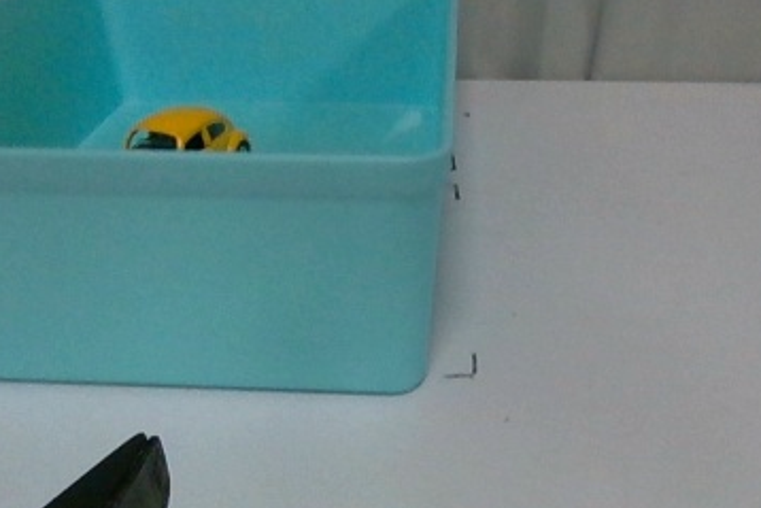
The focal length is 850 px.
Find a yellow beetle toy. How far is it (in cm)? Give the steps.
Location: (188, 132)
Edges: (133, 127), (241, 130)
Span in pixels = √((241 − 133)² + (130 − 127)²) = 108 px
Physical span ≈ 6.3 cm
Distance from the camera = focal length × physical span ÷ span in pixels = 850 × 6.3 ÷ 108 = 49.6 cm
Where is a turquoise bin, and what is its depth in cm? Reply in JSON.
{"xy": [145, 262], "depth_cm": 30.2}
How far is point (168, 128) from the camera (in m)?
0.492
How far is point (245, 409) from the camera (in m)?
0.336
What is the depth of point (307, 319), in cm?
31.6
